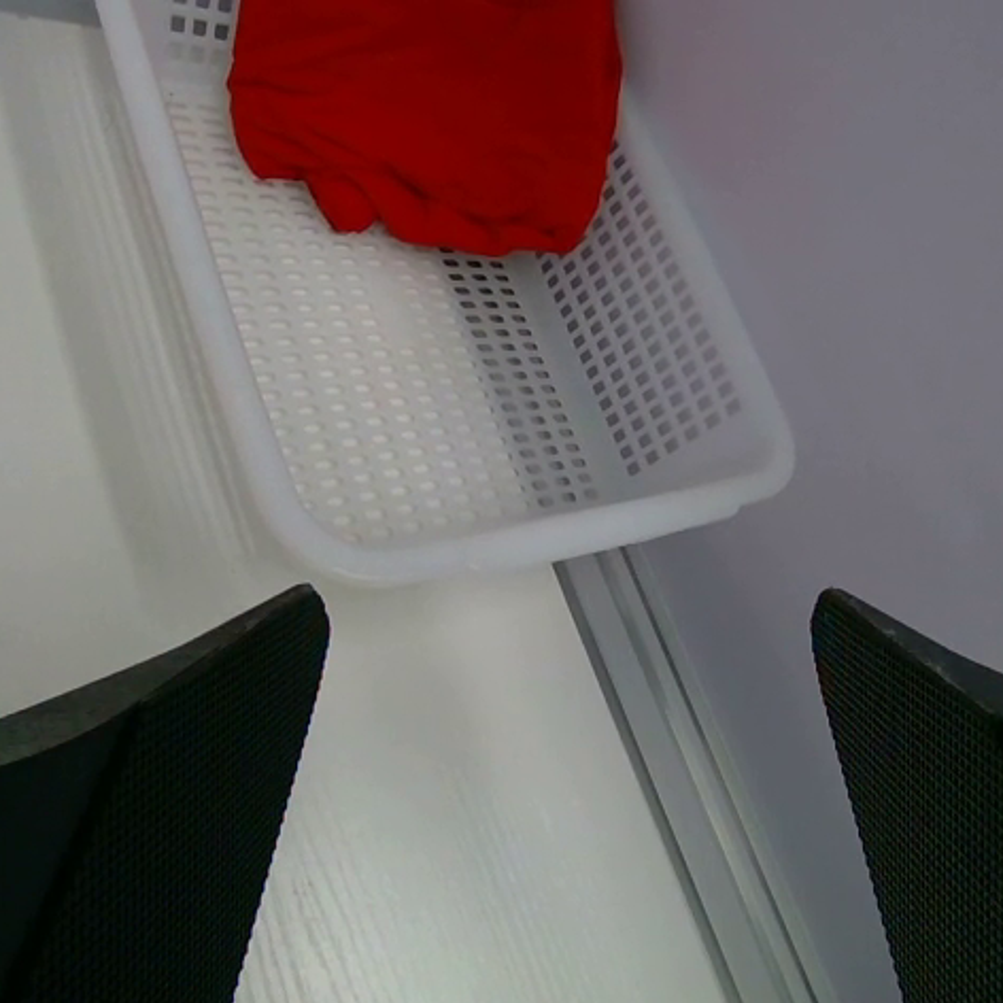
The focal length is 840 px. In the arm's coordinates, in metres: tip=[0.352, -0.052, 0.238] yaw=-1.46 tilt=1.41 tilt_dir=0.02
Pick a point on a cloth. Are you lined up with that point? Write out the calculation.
Cloth: pixel (455, 122)
Where the gripper would land if lowered vertically: (304, 803)
Gap right in the picture ≈ 0.011 m
Gap up in the picture ≈ 0.338 m
Picture right, in the arm's axes = (cos(yaw), sin(yaw)) = (cos(-1.46), sin(-1.46)) = (0.111, -0.994)
Picture up, in the arm's axes = (-sin(yaw), cos(yaw)) = (0.994, 0.111)
Move = gap right * picture right + gap up * picture up = 0.011 * (0.111, -0.994) + 0.338 * (0.994, 0.111) = (0.337, 0.027) m
Target = tip + move = (0.352, -0.052) + (0.337, 0.027) = (0.689, -0.025) m
Length of the move = sqrt(0.337^2 + 0.027^2) = 0.338 m
Lined up (within 0.02 m)? 0.338 >= 0.02, so no
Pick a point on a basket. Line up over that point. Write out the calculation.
Basket: pixel (440, 413)
Where the gripper would land if lowered vertically: (304, 803)
Gap right in the picture ≈ 0.037 m
Gap up in the picture ≈ 0.193 m
Picture right, in the arm's axes = (cos(yaw), sin(yaw)) = (cos(-1.46), sin(-1.46)) = (0.111, -0.994)
Picture up, in the arm's axes = (-sin(yaw), cos(yaw)) = (0.994, 0.111)
Move = gap right * picture right + gap up * picture up = 0.037 * (0.111, -0.994) + 0.193 * (0.994, 0.111) = (0.196, -0.015) m
Target = tip + move = (0.352, -0.052) + (0.196, -0.015) = (0.548, -0.067) m
Length of the move = sqrt(0.196^2 + (-0.015)^2) = 0.197 m
Lined up to begin with (within 0.02 m)? 0.197 >= 0.02, so no
